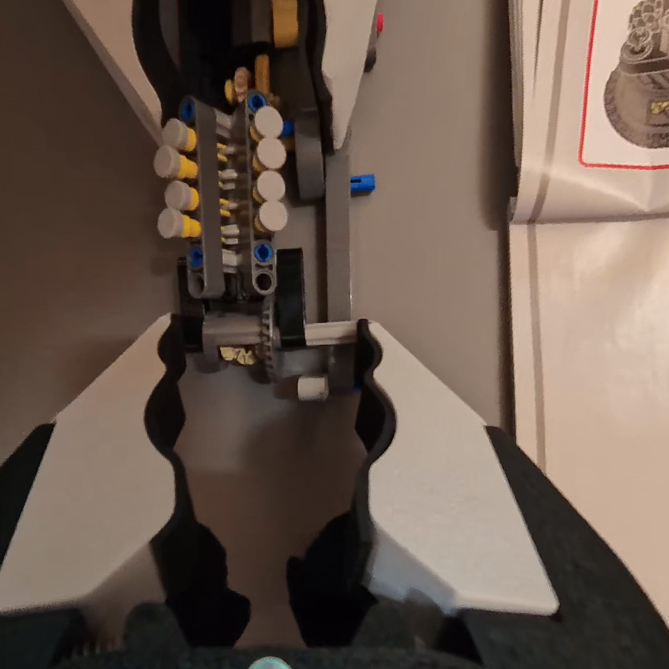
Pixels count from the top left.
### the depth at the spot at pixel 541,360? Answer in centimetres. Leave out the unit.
14.7

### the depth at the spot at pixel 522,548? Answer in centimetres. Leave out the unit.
7.0

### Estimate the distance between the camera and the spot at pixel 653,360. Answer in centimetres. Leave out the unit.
14.4

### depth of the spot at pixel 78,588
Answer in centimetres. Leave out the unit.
5.6

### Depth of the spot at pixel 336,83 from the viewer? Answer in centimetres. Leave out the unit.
12.7

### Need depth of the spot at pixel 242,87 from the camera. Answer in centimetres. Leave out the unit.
15.1

